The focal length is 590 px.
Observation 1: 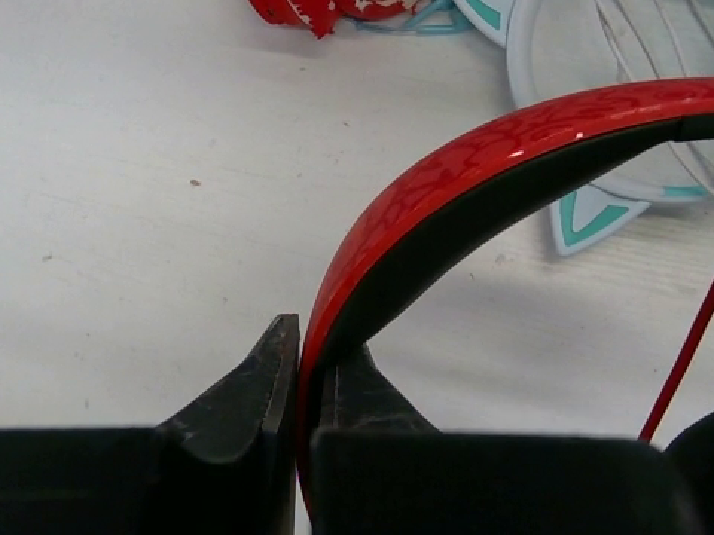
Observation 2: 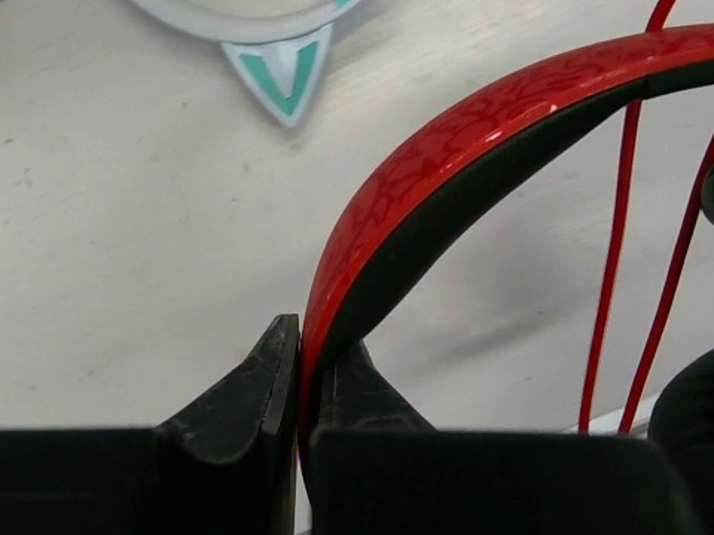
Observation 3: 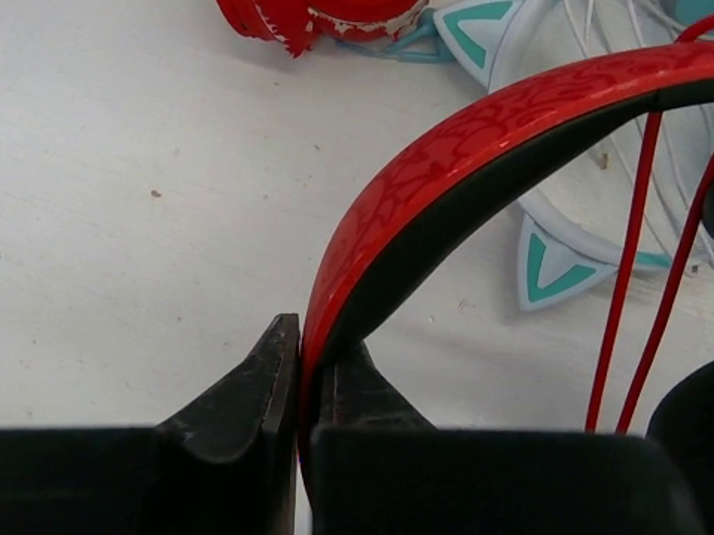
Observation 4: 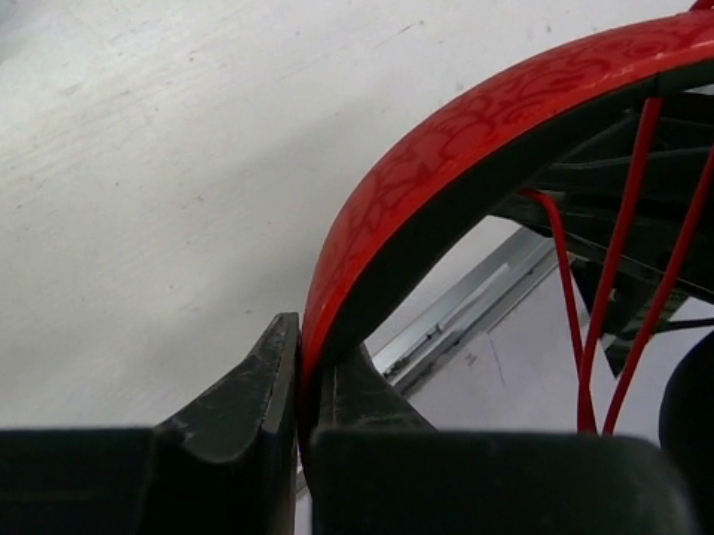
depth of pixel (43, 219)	26.7 centimeters
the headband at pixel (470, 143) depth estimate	9.3 centimeters
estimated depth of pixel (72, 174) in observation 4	27.2 centimeters
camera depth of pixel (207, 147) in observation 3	36.1 centimeters
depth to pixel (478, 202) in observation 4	9.8 centimeters
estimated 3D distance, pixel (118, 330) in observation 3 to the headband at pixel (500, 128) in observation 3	32.4 centimeters
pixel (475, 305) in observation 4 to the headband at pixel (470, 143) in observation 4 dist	31.4 centimeters
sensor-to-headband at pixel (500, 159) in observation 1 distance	9.4 centimeters
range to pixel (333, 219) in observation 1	36.6 centimeters
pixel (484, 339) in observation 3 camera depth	33.7 centimeters
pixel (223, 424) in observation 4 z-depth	8.1 centimeters
